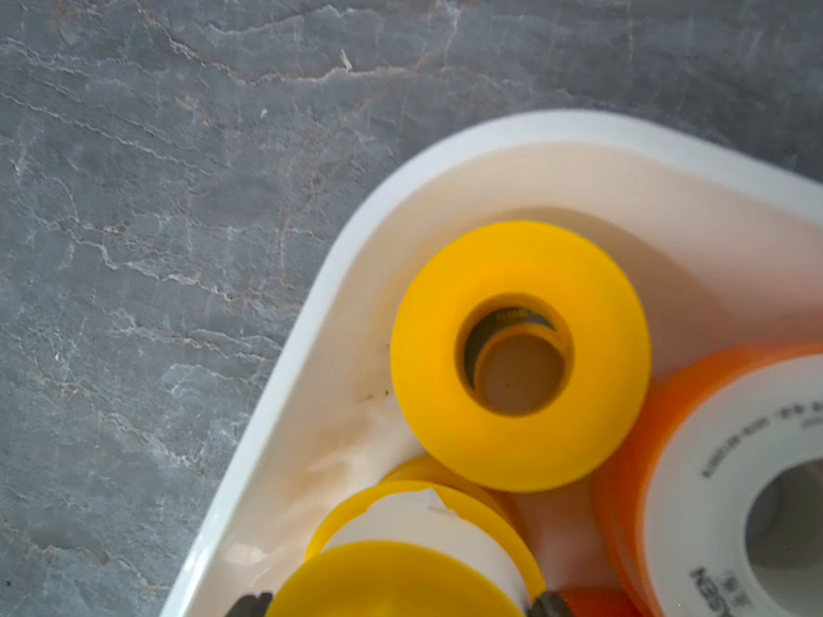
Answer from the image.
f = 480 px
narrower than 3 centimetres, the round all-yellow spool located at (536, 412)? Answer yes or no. no
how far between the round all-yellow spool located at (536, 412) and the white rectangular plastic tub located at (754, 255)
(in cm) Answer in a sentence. The segment joining the round all-yellow spool located at (536, 412) and the white rectangular plastic tub located at (754, 255) has a length of 5.1 centimetres.
